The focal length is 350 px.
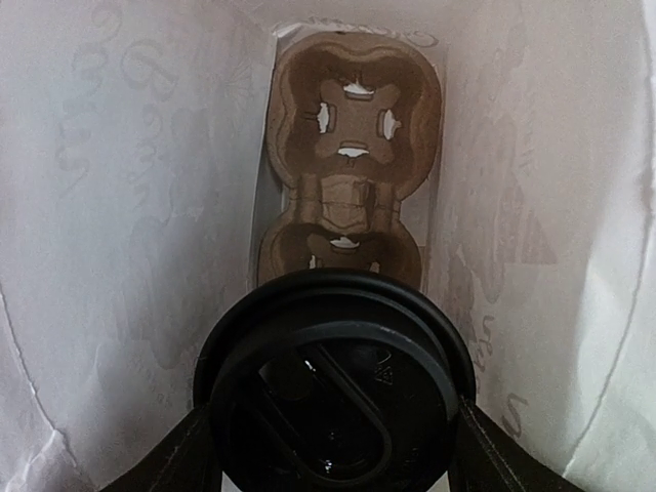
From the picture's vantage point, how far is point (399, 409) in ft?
0.270

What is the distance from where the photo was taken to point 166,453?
0.212 ft

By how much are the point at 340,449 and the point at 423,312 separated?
4.4 cm

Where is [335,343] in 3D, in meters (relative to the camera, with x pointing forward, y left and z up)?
(0.082, -0.001, -0.024)

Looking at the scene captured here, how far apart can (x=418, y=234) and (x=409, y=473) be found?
5.16 inches

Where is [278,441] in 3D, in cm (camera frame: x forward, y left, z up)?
(8.3, 1.4, -5.3)

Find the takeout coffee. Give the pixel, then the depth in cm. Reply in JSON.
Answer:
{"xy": [333, 384], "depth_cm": 8.3}

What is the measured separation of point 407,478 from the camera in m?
0.083

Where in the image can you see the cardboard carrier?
(354, 133)

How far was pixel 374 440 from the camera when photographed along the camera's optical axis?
0.082m

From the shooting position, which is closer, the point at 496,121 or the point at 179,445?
the point at 179,445

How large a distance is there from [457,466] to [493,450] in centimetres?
2.8

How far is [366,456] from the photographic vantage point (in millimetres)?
82

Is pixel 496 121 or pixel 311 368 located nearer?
pixel 311 368

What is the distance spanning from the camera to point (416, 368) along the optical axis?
8.1 cm

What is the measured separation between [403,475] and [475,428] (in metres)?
0.025

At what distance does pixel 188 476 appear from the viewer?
0.229 feet

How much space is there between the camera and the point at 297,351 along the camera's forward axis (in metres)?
0.082
